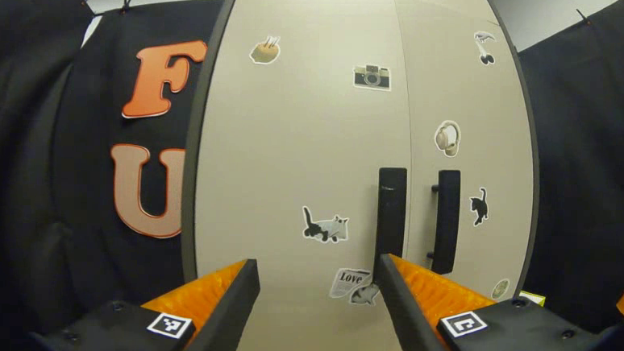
The pale shoe cabinet located at (303, 171) lies at roughly 278 mm from the camera.
The range from the camera to the spot at pixel (314, 226) is 277 mm.
Along the camera's viewing axis, the spot at pixel (281, 48) is 286 mm out.
Measured in 3D, the distance from the spot at pixel (489, 146) to the spot at pixel (457, 67) is 140 mm.
